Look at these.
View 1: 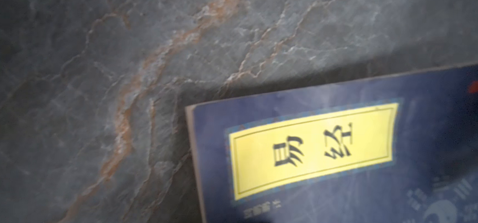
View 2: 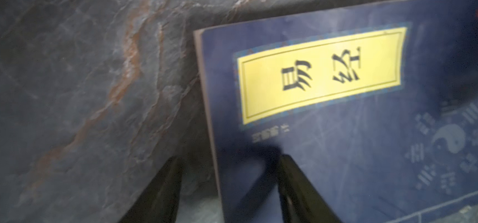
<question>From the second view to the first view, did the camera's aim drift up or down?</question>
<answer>Up.</answer>
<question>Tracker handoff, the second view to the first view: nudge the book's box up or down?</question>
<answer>Down.</answer>
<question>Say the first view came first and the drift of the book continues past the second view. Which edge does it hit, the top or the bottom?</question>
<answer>The top.</answer>
